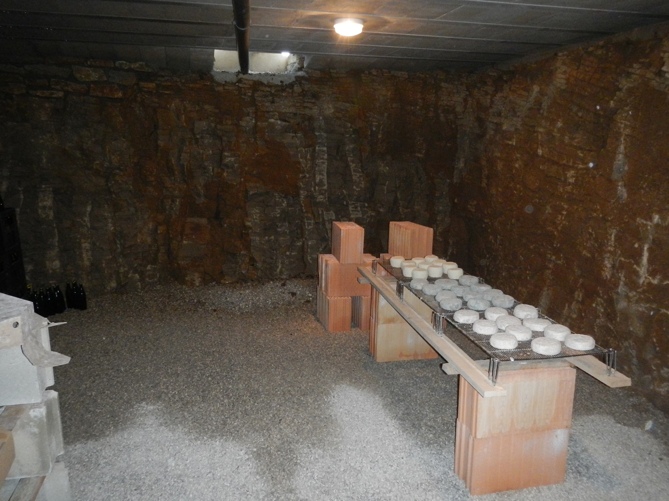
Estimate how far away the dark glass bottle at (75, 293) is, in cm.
542.6
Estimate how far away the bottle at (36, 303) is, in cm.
504.0
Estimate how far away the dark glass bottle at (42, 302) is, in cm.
517.0
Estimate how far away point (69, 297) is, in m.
5.39
